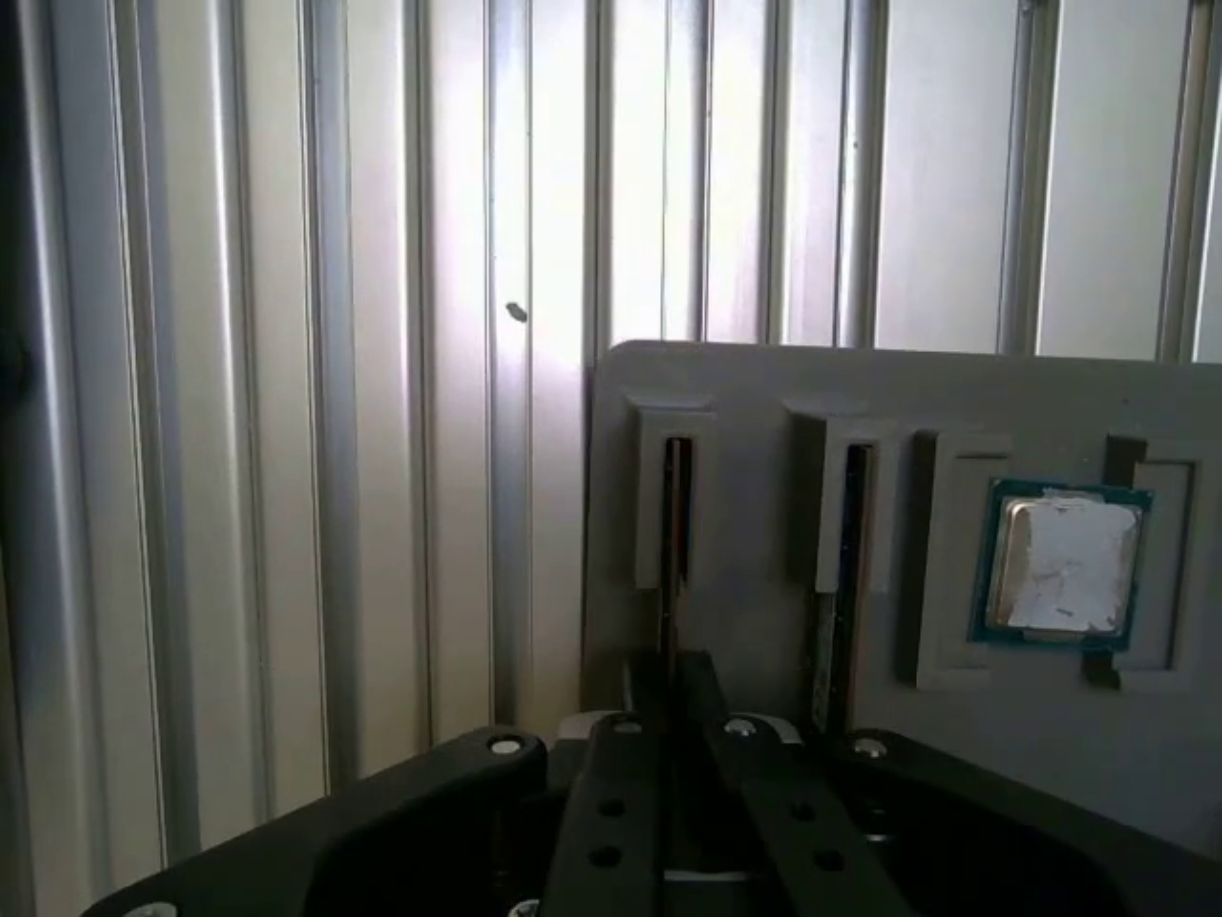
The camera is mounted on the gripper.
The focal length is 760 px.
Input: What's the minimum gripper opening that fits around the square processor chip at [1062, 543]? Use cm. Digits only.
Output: 3.5
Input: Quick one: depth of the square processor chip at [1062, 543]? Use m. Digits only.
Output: 0.161
